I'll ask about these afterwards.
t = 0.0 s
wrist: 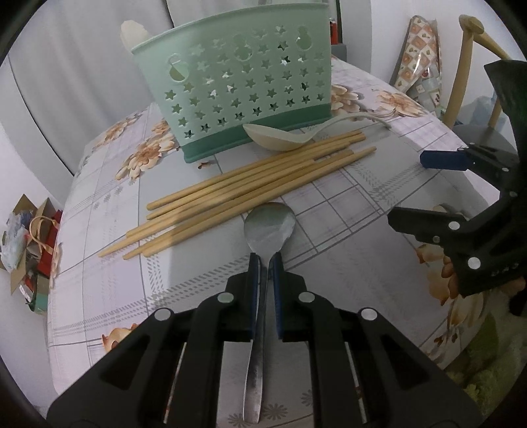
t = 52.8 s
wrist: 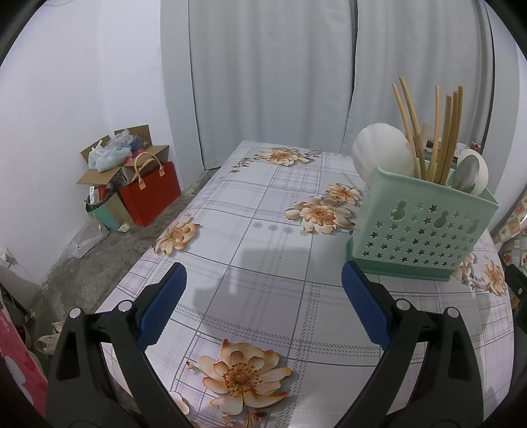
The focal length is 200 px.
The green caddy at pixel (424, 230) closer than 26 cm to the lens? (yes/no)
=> Yes
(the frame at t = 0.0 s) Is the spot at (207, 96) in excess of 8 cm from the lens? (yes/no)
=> Yes
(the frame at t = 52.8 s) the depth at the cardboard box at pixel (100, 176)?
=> 81.0 cm
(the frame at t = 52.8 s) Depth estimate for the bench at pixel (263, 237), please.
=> 29.5 cm
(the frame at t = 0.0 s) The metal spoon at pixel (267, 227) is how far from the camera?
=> 14.2 cm
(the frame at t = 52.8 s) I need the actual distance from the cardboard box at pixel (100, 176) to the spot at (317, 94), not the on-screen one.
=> 128.4 cm
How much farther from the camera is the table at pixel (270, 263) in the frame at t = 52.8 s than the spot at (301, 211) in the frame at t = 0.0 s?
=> 10.5 cm
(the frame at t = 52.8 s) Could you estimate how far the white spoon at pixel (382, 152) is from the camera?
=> 15.8 cm
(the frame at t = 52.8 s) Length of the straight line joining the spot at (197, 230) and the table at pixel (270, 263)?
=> 13.0 cm
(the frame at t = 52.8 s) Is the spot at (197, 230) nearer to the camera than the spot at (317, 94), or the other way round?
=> The spot at (197, 230)
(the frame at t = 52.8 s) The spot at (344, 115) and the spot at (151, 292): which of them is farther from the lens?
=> The spot at (344, 115)
